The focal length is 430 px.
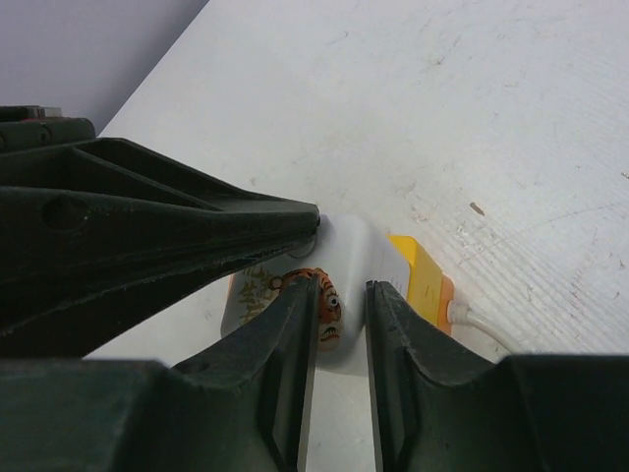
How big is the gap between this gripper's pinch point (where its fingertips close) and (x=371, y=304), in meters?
0.014

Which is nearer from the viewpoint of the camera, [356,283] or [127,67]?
[356,283]

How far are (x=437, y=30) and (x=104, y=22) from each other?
35.5 cm

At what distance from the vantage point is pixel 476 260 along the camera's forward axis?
0.270 meters

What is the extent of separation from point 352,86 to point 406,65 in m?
0.048

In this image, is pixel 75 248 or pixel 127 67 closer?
pixel 75 248

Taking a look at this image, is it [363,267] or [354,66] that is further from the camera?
[354,66]

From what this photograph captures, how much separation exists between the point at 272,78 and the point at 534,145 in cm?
24.4

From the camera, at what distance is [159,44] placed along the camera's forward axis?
1.700 feet

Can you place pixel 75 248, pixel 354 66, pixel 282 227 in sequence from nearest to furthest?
1. pixel 75 248
2. pixel 282 227
3. pixel 354 66

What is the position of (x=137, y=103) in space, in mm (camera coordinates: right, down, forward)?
(-199, -149, 497)

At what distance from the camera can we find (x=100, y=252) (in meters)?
0.109

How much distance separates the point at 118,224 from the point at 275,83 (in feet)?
1.055

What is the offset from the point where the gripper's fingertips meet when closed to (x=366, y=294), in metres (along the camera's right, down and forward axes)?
(0.009, 0.003, 0.001)

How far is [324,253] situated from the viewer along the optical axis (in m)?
0.156

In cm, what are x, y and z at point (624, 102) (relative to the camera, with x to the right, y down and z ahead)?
(19.5, -8.4, 25.0)

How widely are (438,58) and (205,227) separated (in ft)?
0.884

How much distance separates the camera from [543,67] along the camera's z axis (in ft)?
0.922

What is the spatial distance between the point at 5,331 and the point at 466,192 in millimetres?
258

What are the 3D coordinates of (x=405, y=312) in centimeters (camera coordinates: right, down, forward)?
(2.3, 1.9, 10.7)

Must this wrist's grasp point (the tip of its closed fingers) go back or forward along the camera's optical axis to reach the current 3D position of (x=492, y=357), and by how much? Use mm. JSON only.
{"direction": "forward", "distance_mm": 101}

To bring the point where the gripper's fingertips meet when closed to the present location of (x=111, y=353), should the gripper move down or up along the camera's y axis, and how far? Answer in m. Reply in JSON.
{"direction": "down", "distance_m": 0.091}

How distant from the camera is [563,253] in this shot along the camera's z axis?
246 millimetres

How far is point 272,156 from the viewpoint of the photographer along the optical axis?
378mm

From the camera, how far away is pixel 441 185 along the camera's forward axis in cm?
29.5

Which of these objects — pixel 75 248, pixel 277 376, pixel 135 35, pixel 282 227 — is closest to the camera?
pixel 277 376

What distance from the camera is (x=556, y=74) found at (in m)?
0.276
